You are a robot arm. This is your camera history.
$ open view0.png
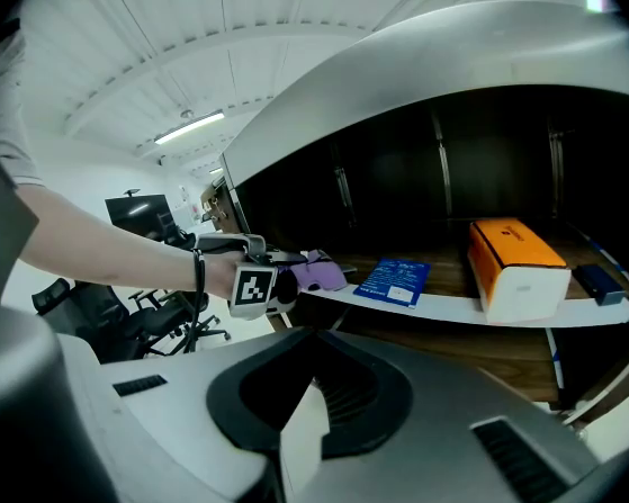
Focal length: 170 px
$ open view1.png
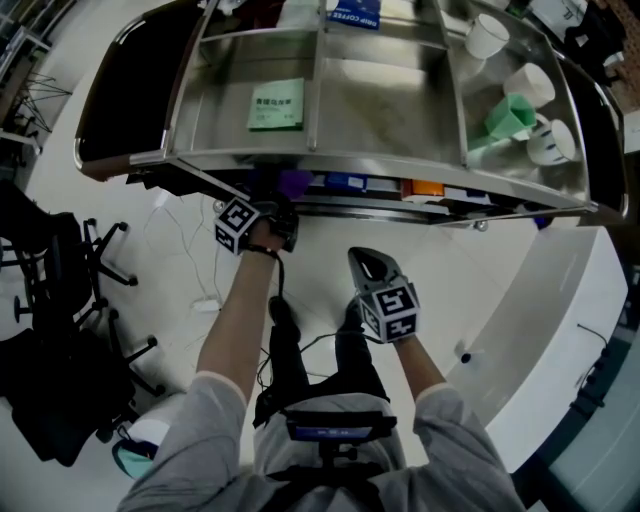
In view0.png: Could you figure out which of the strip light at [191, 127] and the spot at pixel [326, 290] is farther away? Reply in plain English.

Of the strip light at [191, 127] and the spot at pixel [326, 290], the camera is farther from the strip light at [191, 127].

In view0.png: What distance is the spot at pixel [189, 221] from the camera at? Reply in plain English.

The spot at pixel [189, 221] is at a depth of 2.81 m.

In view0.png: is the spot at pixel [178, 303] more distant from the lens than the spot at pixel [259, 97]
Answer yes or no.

No

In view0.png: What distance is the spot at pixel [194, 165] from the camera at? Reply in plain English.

The camera sees the spot at pixel [194, 165] at a depth of 3.82 m.

